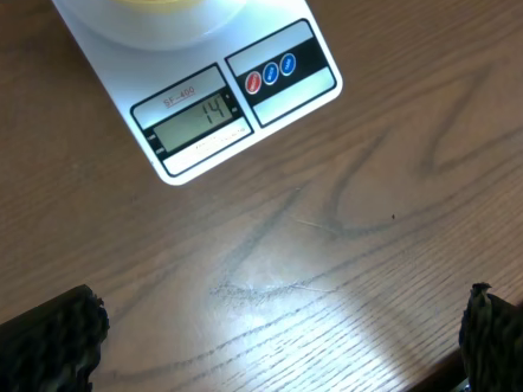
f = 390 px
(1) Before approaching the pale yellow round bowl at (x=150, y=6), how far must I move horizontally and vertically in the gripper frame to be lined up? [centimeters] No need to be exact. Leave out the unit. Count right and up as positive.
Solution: -7, 7
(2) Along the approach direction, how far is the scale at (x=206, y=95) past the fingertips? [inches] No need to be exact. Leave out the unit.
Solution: 8
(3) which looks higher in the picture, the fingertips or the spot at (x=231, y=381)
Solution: the fingertips
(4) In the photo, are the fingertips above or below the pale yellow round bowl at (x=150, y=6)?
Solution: below
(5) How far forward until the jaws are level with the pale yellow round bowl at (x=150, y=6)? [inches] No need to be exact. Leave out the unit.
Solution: 6
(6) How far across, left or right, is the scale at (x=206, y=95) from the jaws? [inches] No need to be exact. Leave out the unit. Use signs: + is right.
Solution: -2
